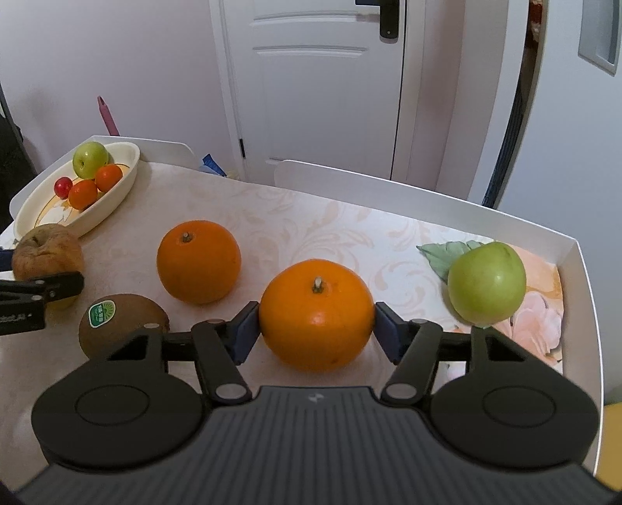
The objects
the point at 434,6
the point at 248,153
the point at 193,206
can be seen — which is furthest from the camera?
the point at 248,153

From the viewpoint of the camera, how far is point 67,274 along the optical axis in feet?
0.480

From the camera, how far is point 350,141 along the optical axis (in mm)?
1142

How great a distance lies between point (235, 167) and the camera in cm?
149.1

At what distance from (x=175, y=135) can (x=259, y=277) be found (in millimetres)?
1114

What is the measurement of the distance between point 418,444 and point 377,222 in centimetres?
20.0

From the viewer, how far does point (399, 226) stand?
22.5 centimetres

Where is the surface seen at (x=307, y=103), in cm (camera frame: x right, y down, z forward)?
(-3.6, -56.8, 109.9)

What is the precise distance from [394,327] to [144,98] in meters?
1.135

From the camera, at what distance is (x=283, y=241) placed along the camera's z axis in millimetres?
224

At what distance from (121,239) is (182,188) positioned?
86mm

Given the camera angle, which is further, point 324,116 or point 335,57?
point 324,116

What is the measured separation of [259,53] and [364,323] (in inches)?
48.60

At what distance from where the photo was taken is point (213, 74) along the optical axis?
1.100 metres

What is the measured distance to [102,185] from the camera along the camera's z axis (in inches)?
10.39

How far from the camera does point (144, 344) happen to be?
0.255ft

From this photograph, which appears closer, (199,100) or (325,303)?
(325,303)

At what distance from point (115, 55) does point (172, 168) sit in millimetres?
804

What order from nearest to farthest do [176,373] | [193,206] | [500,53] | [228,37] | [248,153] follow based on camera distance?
[176,373]
[500,53]
[193,206]
[228,37]
[248,153]

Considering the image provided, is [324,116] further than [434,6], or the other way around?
[324,116]

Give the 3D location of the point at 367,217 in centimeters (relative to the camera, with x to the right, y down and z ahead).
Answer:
(4.2, -2.0, 23.4)

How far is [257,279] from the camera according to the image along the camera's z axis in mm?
199

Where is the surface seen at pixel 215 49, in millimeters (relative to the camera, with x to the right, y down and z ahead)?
(-449, -863, 1037)
